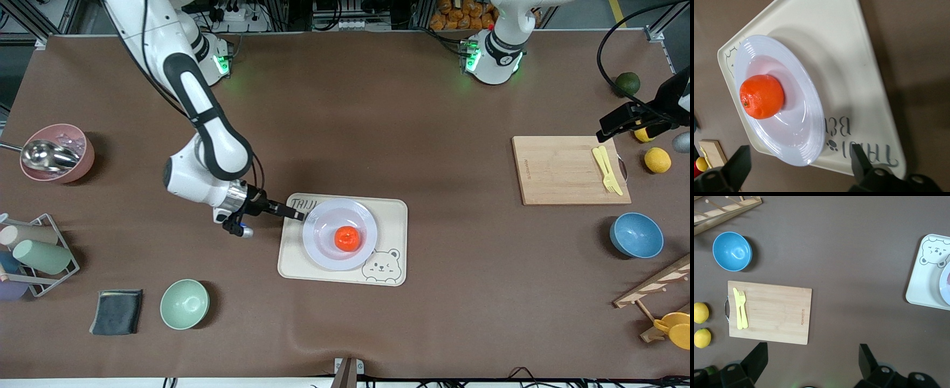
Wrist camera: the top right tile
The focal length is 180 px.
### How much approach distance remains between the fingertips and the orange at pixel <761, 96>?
112 mm or so.

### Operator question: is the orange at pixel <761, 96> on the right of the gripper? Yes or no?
No.

